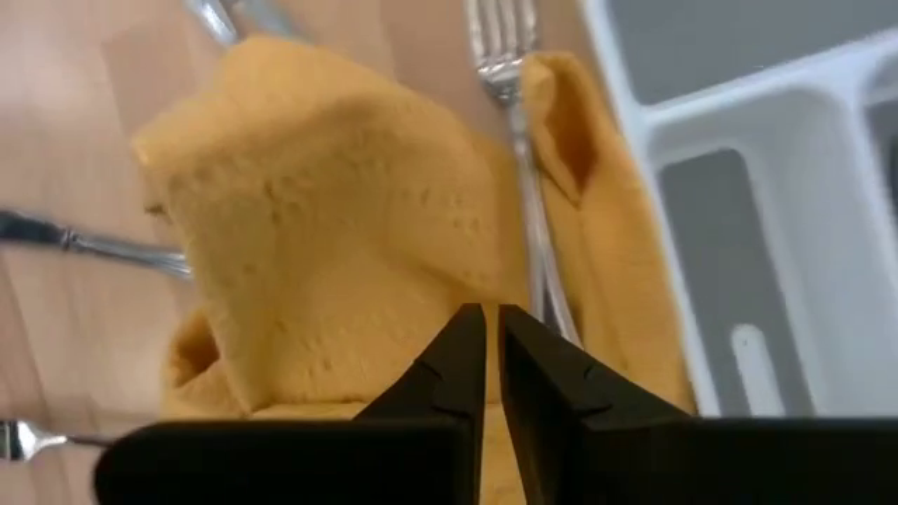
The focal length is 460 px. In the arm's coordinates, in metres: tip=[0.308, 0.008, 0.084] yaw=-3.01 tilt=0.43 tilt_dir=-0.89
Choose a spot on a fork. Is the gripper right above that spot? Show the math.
Fork: pixel (500, 76)
Spot straight below the gripper: (519, 297)
Gap right in the picture ≈ -0.008 m
Gap up in the picture ≈ 0.092 m
Picture right, in the arm's axes = (cos(yaw), sin(yaw)) = (cos(-3.01), sin(-3.01)) = (-0.991, -0.131)
Picture up, in the arm's axes = (-sin(yaw), cos(yaw)) = (0.131, -0.991)
Move = gap right * picture right + gap up * picture up = -0.008 * (-0.991, -0.131) + 0.092 * (0.131, -0.991) = (0.020, -0.090) m
Goal = tip + move = (0.308, 0.008) + (0.020, -0.090) = (0.328, -0.082) m
Length of the move = sqrt(0.020^2 + (-0.090)^2) = 0.092 m
Lined up (within 0.02 m)? 0.092 >= 0.02, so no
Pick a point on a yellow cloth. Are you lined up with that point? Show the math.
Yellow cloth: pixel (334, 195)
Spot straight below the gripper: (519, 297)
Gap right in the picture ≈ -0.049 m
Gap up in the picture ≈ 0.035 m
Picture right, in the arm's axes = (cos(yaw), sin(yaw)) = (cos(-3.01), sin(-3.01)) = (-0.991, -0.131)
Picture up, in the arm's axes = (-sin(yaw), cos(yaw)) = (0.131, -0.991)
Move = gap right * picture right + gap up * picture up = -0.049 * (-0.991, -0.131) + 0.035 * (0.131, -0.991) = (0.053, -0.028) m
Goal = tip + move = (0.308, 0.008) + (0.053, -0.028) = (0.361, -0.020) m
Length of the move = sqrt(0.053^2 + (-0.028)^2) = 0.060 m
Lined up (within 0.02 m)? 0.060 >= 0.02, so no
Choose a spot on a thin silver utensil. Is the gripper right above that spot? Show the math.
Thin silver utensil: pixel (30, 230)
Spot straight below the gripper: (519, 297)
Gap right in the picture ≈ -0.256 m
Gap up in the picture ≈ 0.029 m
Picture right, in the arm's axes = (cos(yaw), sin(yaw)) = (cos(-3.01), sin(-3.01)) = (-0.991, -0.131)
Picture up, in the arm's axes = (-sin(yaw), cos(yaw)) = (0.131, -0.991)
Move = gap right * picture right + gap up * picture up = -0.256 * (-0.991, -0.131) + 0.029 * (0.131, -0.991) = (0.257, 0.005) m
Goal = tip + move = (0.308, 0.008) + (0.257, 0.005) = (0.565, 0.013) m
Length of the move = sqrt(0.257^2 + 0.005^2) = 0.257 m
Lined up (within 0.02 m)? 0.257 >= 0.02, so no
